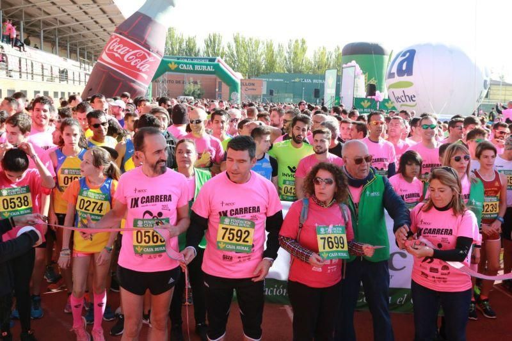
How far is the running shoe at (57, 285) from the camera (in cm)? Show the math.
Opposite edges: (48, 290), (64, 282)
Physical size across the line of sight: about 22.8 cm
Size in pixels = sqrt((64 - 48)^2 + (290 - 282)^2) = 18 px
Focal length: about 430 px
Distance from the camera = focal length * physical size / size in pixels = 430 * 22.8 / 18 = 544.7 cm
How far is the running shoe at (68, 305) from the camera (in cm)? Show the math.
Opposite edges: (68, 294), (69, 313)
Physical size across the line of sight: about 20.8 cm
Size in pixels = sqrt((69 - 68)^2 + (313 - 294)^2) = 19 px
Distance from the camera = focal length * physical size / size in pixels = 430 * 20.8 / 19 = 470.7 cm
